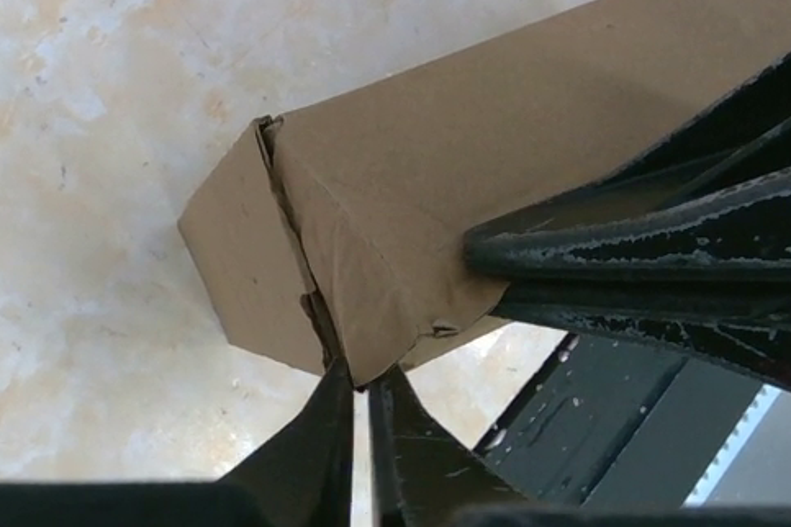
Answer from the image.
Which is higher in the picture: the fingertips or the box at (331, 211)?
The box at (331, 211).

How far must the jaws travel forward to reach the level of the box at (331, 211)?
Roughly 0.5 inches.

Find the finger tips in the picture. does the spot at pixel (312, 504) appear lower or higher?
Lower.

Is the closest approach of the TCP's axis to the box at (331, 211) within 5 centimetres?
yes

